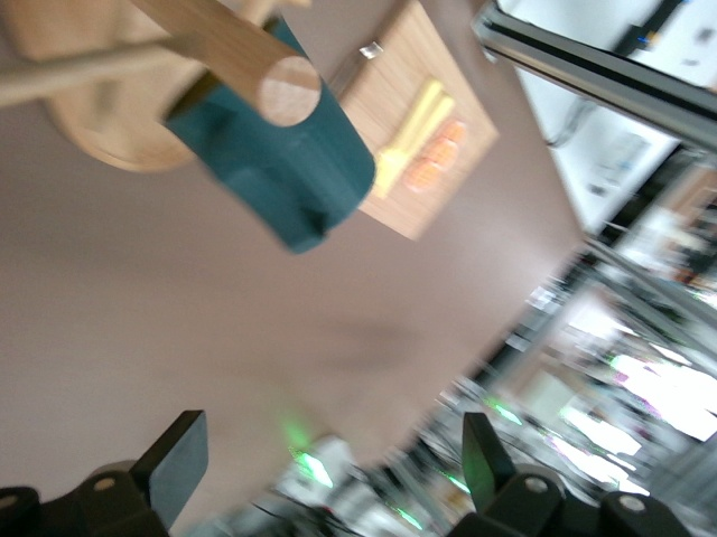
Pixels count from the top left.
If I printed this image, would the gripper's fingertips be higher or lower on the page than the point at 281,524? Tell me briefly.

The gripper's fingertips are higher in the image.

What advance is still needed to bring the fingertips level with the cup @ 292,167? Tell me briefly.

The cup @ 292,167: 6.2 centimeters.

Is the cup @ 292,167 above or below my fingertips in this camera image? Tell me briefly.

The cup @ 292,167 appears above the fingertips in the camera image.

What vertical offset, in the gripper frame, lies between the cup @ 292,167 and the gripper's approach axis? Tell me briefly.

Should be 11.0 centimeters up.

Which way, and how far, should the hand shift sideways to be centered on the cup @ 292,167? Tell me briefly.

Approximately 2.4 centimeters left.

